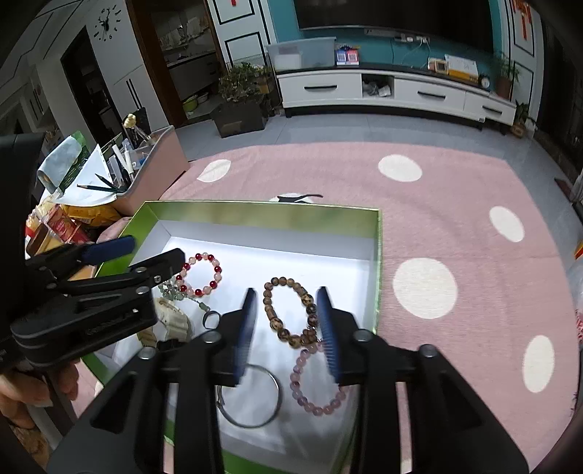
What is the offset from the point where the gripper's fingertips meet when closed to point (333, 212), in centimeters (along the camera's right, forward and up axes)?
(3.6, 5.3, 5.6)

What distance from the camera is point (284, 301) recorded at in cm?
21.1

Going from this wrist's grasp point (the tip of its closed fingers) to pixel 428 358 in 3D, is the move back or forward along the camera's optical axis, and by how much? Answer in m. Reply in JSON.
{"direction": "back", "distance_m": 0.071}

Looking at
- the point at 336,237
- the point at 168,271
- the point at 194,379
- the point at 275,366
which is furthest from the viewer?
the point at 336,237

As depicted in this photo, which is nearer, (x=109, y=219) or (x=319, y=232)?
(x=319, y=232)

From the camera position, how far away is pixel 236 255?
0.256 m

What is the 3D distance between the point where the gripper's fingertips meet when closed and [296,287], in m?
0.087

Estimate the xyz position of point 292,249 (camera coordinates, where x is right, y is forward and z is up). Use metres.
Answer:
(0.004, 0.239, -0.013)

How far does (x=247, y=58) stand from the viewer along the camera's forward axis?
1.449 m

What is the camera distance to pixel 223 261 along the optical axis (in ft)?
0.833

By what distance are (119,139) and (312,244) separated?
20.61 inches

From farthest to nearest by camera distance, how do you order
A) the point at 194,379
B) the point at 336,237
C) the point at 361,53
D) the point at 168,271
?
the point at 361,53, the point at 336,237, the point at 168,271, the point at 194,379

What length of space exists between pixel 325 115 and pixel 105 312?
1.795m

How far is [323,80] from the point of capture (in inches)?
50.84

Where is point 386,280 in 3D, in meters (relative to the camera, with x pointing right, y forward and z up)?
(0.098, 0.205, -0.044)

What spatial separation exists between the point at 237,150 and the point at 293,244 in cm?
27.5

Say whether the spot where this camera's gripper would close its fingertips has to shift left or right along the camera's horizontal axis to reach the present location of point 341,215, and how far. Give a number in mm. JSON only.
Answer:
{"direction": "right", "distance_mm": 43}

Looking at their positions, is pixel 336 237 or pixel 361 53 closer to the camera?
pixel 336 237

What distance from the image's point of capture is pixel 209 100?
280.6 centimetres

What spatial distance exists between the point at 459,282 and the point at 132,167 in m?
0.523

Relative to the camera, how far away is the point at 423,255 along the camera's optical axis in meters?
0.212

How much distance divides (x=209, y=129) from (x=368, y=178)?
1.994 m

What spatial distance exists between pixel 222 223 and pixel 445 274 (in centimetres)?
24.7

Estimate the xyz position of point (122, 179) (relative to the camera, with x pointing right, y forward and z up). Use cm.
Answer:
(-31.4, 33.0, 10.9)

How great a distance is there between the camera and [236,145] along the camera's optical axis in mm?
1473

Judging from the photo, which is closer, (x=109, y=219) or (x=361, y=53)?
(x=109, y=219)

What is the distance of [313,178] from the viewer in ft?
1.072
